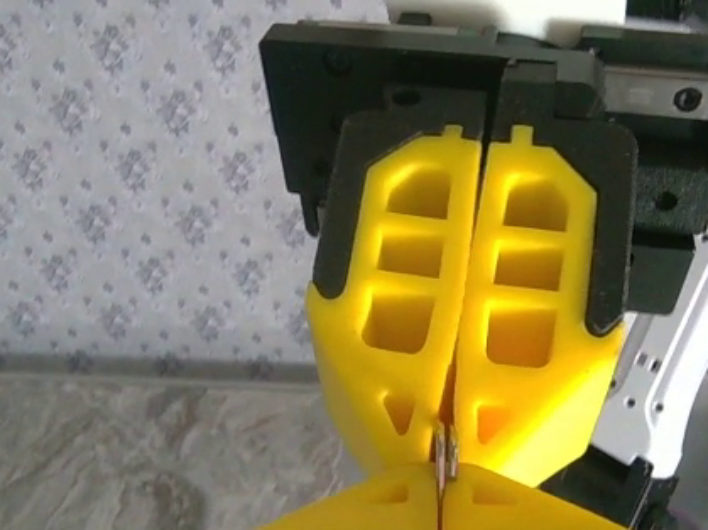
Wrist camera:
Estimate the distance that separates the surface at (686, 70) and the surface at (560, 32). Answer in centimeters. Approx. 3 cm
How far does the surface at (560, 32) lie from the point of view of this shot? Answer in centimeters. Approx. 15 cm
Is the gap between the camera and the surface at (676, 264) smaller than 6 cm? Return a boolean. False
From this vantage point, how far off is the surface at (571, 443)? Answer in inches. Approx. 4 in
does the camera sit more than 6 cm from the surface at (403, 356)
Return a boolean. True
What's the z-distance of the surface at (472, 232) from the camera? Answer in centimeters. Approx. 11 cm
